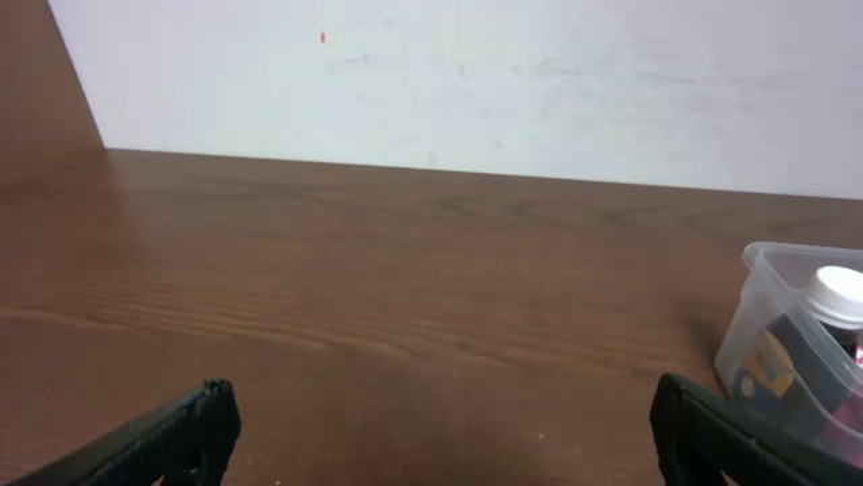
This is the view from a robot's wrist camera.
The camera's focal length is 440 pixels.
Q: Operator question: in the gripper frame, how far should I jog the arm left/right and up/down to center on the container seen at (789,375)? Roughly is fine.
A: 20 cm right; 10 cm down
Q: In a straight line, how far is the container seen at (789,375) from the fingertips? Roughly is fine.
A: 25 cm
